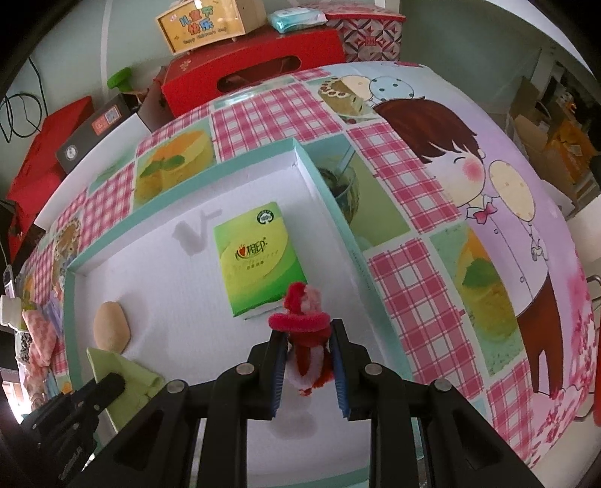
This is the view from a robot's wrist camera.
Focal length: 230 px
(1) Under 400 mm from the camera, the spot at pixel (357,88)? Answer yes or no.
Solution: yes
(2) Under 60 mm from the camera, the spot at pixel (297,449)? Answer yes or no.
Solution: no
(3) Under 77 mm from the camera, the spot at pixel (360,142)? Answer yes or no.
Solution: no
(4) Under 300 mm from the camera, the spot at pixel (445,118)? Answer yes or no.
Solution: yes
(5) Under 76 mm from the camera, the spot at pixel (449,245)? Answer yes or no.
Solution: no
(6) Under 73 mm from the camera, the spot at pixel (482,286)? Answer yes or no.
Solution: no
